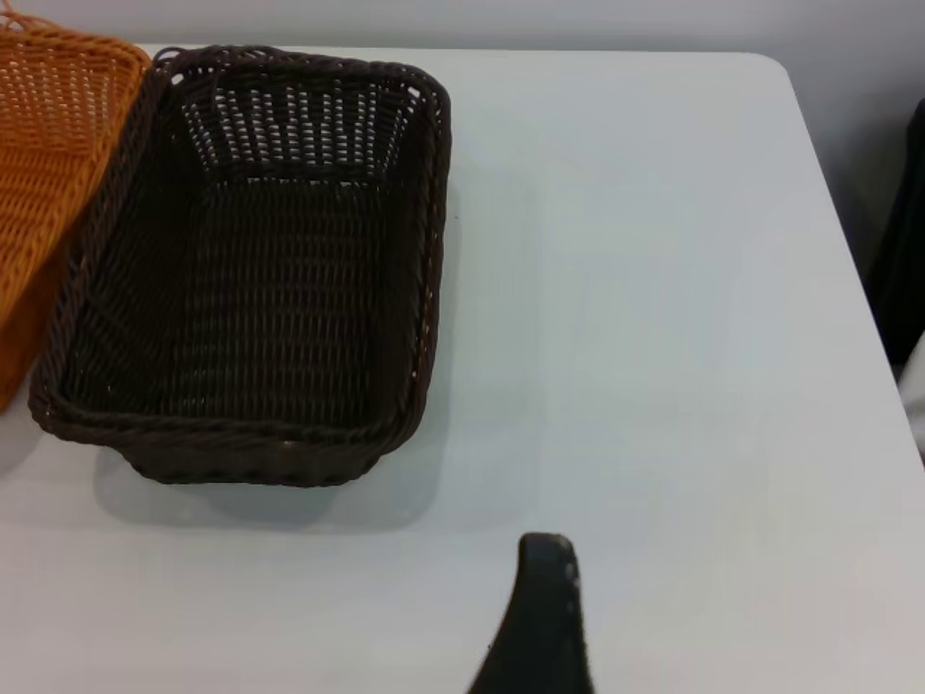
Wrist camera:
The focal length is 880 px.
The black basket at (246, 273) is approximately 21.2 cm in width.
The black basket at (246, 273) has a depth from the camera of 61.2 cm.
